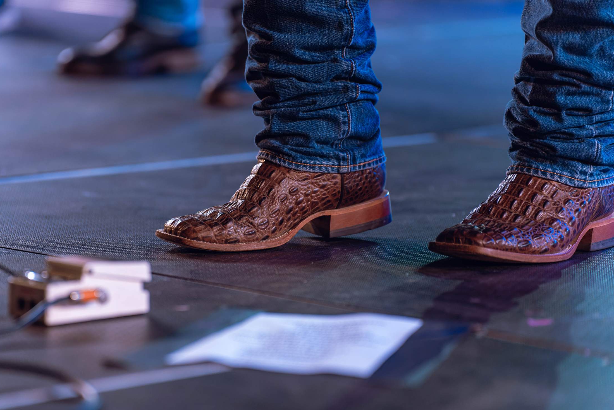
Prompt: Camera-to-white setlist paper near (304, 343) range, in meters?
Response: ~1.30 metres

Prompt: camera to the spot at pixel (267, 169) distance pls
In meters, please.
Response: ~1.68 metres

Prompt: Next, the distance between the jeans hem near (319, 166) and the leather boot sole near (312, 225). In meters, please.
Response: ~0.09 metres

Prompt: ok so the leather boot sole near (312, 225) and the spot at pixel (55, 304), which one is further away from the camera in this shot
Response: The leather boot sole near (312, 225)

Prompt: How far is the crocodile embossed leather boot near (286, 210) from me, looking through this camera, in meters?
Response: ~1.66 metres

